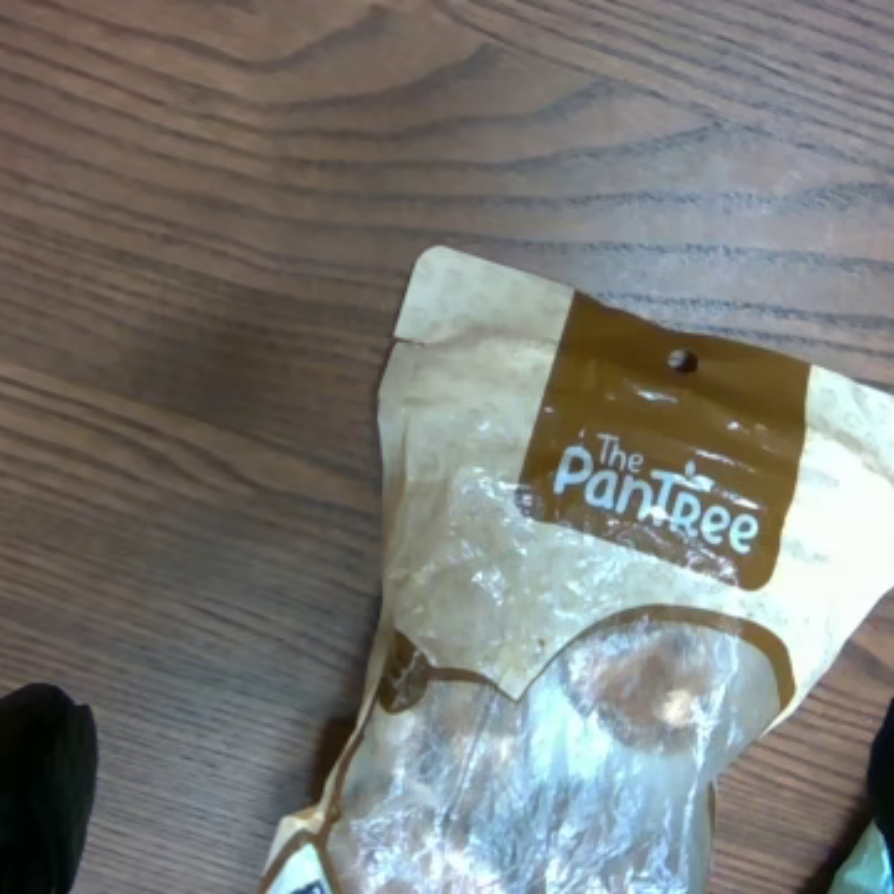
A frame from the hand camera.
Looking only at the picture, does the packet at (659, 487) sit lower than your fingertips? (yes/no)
No

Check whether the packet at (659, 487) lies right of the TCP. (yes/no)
Yes

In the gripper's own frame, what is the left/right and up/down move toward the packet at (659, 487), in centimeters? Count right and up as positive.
(4.9, -2.7)

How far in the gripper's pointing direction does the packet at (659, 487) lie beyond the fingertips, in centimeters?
11.0

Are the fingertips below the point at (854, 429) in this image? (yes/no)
Yes

